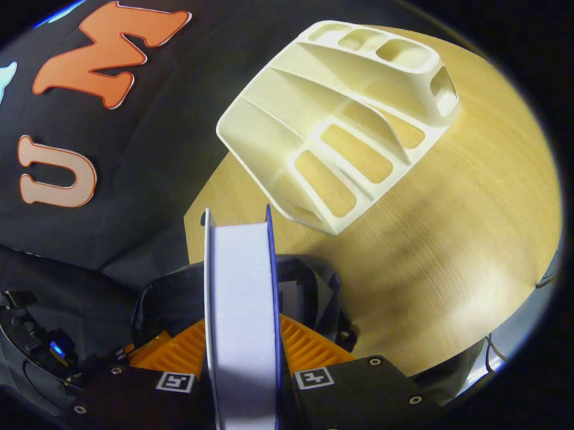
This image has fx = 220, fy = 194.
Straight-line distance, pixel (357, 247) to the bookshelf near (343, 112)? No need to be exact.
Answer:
29 centimetres
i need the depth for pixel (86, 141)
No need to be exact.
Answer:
35 centimetres
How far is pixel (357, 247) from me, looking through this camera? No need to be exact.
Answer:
31 centimetres
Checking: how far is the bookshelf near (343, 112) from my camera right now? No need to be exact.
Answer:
38 centimetres
